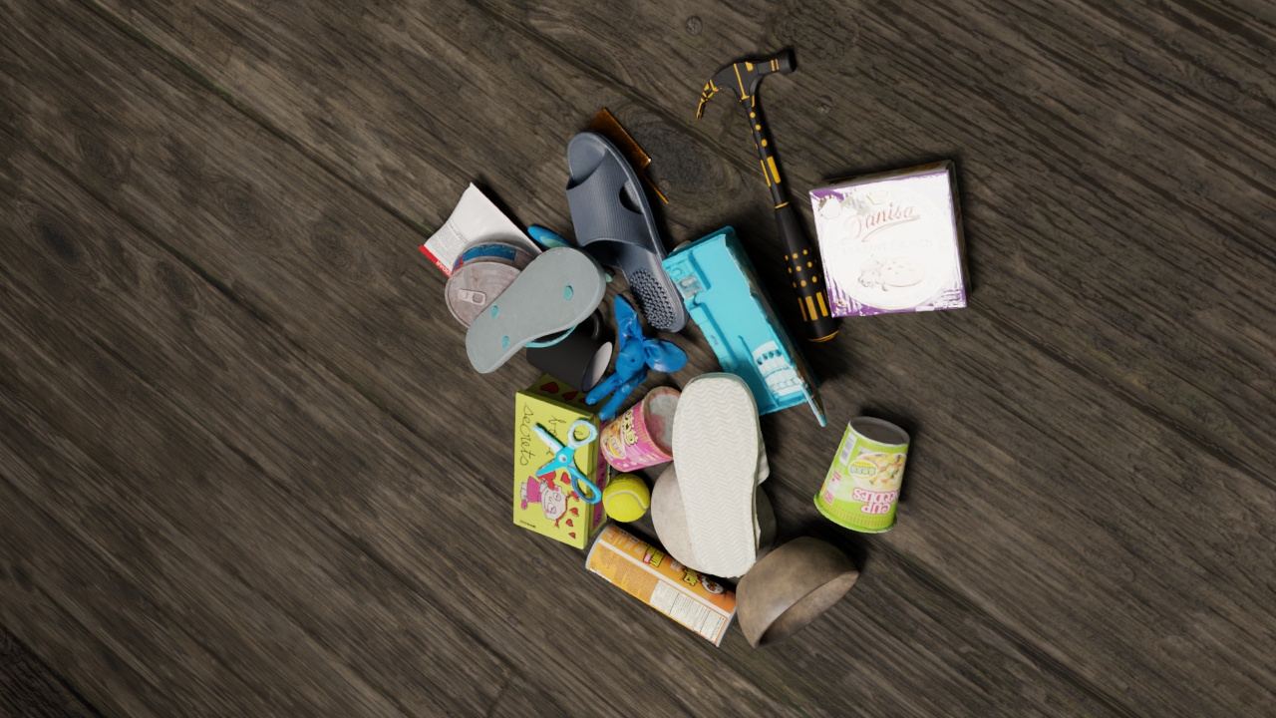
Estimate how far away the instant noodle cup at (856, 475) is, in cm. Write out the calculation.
Endpoints: (893, 423), (844, 527)
Actual span ~ 13.3 cm
Span in the image = sqrt((893 - 844)**2 + (527 - 423)**2) = 115 px
Focal length ~ 910 px
Distance from the camera = focal length * actual span / span in the image = 910 * 13.3 / 115 = 105.2 cm
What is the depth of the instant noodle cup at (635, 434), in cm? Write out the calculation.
Endpoints: (656, 387), (656, 465)
Actual span ~ 10.2 cm
Span in the image = 465 - 387 = 78 px
Distance from the camera = focal length * actual span / span in the image = 910 * 10.2 / 78 = 119.0 cm
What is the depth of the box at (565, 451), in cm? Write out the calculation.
Endpoints: (563, 382), (559, 541)
Actual span ~ 22.3 cm
Span in the image = sqrt((563 - 559)**2 + (541 - 382)**2) = 159 px
Distance from the camera = focal length * actual span / span in the image = 910 * 22.3 / 159 = 127.6 cm
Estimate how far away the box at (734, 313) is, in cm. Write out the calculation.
Endpoints: (714, 231), (820, 425)
Actual span ~ 25.1 cm
Span in the image = sqrt((820 - 714)**2 + (425 - 231)**2) = 221 px
Distance from the camera = focal length * actual span / span in the image = 910 * 25.1 / 221 = 103.4 cm
